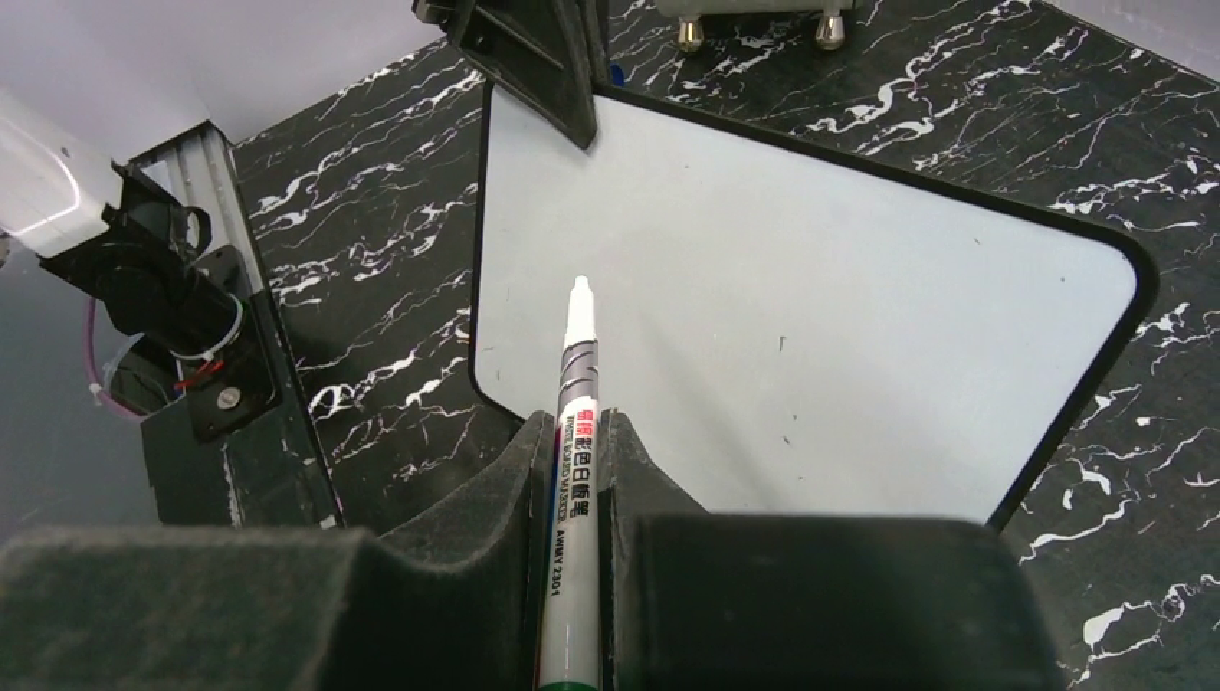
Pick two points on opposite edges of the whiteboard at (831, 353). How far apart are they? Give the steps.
Physical size ~ 28.5 cm
Edges: (480, 247), (1053, 420)
Size in pixels = sqrt((1053 - 480)**2 + (420 - 247)**2) = 599 px
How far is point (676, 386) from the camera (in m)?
0.314
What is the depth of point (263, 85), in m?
0.684
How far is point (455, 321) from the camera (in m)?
0.484
